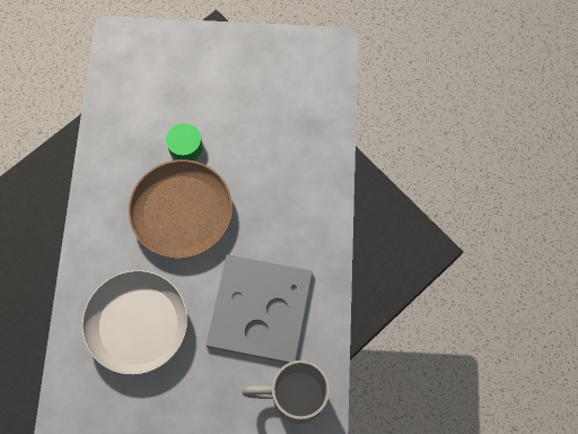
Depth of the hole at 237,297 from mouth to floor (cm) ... 0.3
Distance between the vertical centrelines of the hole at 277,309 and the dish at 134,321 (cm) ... 18.1
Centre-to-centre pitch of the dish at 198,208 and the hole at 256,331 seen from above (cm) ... 19.3
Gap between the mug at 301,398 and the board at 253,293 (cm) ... 0.8
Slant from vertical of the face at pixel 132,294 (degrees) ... 89
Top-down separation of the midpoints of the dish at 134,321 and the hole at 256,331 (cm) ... 15.4
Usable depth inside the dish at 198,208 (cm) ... 1.9
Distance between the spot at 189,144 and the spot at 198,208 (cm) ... 8.9
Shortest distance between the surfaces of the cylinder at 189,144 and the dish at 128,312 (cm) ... 16.7
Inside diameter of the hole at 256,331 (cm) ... 3.2
